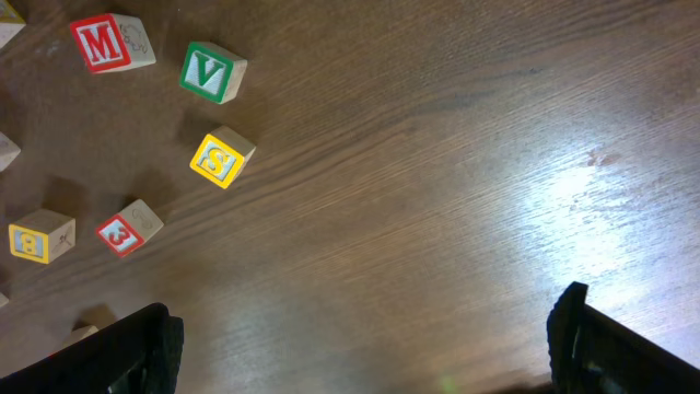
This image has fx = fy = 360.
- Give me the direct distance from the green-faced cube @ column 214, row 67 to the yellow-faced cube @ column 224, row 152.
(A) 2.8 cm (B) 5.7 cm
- (B) 5.7 cm
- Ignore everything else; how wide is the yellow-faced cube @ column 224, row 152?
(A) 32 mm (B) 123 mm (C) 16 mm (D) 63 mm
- (A) 32 mm
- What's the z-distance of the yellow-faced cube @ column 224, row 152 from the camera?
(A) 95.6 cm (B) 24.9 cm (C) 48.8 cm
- (B) 24.9 cm
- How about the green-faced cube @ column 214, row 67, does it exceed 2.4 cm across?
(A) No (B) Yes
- (B) Yes
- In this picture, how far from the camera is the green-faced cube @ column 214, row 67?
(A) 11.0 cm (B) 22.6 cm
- (B) 22.6 cm
